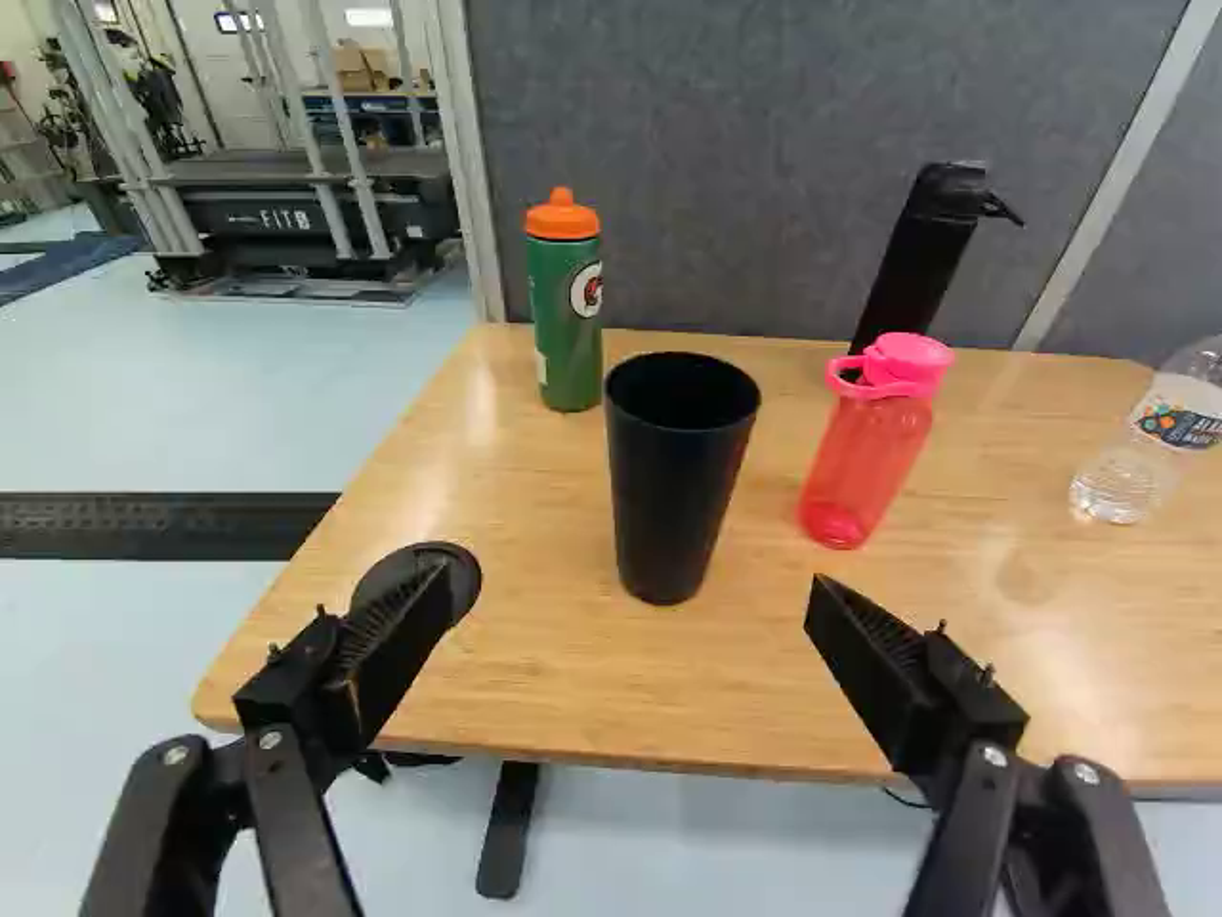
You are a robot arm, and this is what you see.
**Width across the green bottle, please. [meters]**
I'd estimate 0.073 m.

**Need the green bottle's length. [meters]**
My estimate is 0.218 m.

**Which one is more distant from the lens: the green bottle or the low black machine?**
The low black machine is further away.

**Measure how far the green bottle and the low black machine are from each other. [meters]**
About 2.881 m, straight-line.

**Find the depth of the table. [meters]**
0.303 m from the camera.

